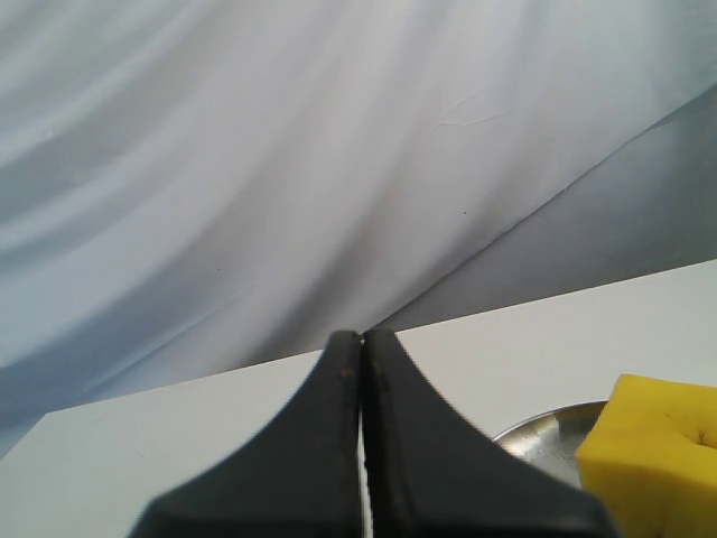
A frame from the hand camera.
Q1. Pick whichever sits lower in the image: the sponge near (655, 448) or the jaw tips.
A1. The sponge near (655, 448) is lower in the image.

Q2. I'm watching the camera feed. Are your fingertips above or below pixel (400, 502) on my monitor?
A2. The fingertips appear above pixel (400, 502) in the image.

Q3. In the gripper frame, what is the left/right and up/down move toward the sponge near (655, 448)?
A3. Aligning the claw with the sponge near (655, 448) in the tool frame takes 10.8 cm to the right and 6.9 cm down.

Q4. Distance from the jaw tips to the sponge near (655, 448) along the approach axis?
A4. Measured along the approach axis, the fingertips are short of the sponge near (655, 448) by 6.3 cm.

